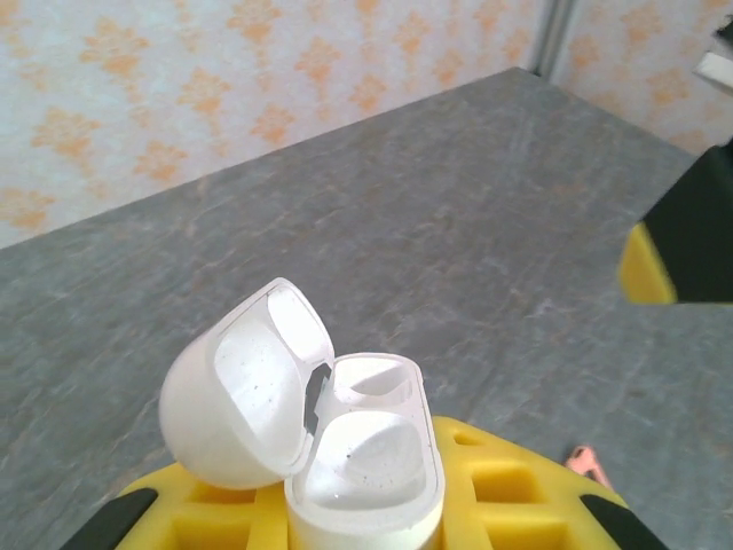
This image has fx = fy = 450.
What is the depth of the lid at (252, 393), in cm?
5.8
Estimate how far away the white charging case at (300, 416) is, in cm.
5.5
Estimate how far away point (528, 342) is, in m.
0.394
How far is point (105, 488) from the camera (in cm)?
31.6
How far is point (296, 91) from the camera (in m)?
0.553
